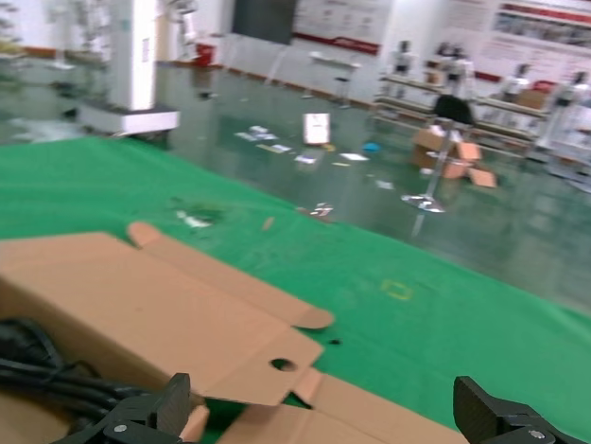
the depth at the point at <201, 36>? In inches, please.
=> About 259.4 in.
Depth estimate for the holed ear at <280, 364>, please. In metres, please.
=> About 0.334 m.
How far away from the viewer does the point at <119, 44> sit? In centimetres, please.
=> About 272.9 cm.
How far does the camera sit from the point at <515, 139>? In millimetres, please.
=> About 5277 mm.
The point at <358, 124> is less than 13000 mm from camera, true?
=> Yes.
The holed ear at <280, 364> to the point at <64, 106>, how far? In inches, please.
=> About 166.6 in.
